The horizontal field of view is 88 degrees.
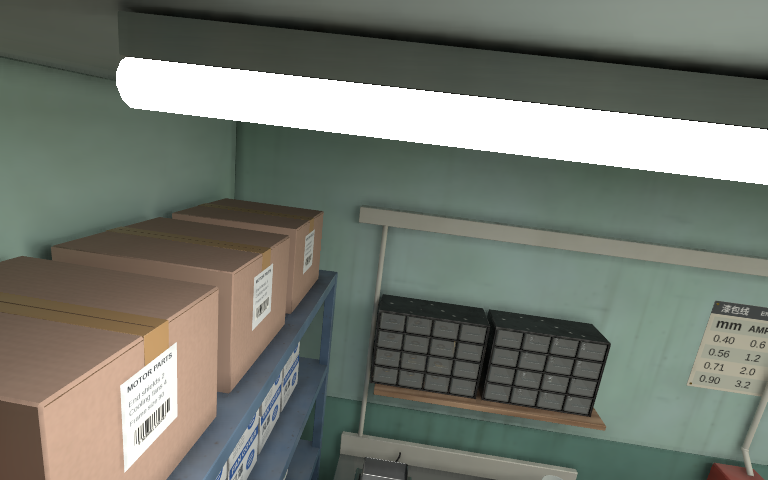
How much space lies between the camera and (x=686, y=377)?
1568mm

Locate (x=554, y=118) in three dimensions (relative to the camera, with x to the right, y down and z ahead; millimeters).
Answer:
(96, -68, 224)

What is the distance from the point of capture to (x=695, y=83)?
21.6 cm

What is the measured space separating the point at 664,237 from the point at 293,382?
4.640 ft

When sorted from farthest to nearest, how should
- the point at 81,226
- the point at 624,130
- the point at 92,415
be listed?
the point at 81,226 → the point at 92,415 → the point at 624,130

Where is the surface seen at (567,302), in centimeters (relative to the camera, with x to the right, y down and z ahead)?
(70.5, 24.0, 153.9)

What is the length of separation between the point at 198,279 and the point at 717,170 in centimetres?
70.6

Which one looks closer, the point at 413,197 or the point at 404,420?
the point at 413,197

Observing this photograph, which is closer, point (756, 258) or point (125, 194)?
point (125, 194)

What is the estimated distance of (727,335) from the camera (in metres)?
1.512

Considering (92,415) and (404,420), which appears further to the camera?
(404,420)

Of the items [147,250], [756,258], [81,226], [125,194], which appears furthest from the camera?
[756,258]

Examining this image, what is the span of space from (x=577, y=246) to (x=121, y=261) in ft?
4.489

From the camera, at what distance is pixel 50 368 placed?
389 millimetres

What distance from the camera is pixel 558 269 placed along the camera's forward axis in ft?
4.960

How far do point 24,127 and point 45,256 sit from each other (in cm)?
24.1

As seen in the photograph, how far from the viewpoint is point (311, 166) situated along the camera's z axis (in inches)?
59.12

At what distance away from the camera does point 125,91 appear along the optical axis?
9.51 inches

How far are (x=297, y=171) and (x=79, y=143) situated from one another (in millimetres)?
758

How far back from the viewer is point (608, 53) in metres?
0.214

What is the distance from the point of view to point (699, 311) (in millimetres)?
1503

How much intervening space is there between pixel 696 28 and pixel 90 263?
86.2cm

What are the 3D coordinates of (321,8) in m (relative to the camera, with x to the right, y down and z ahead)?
(-0.031, -0.113, 0.196)
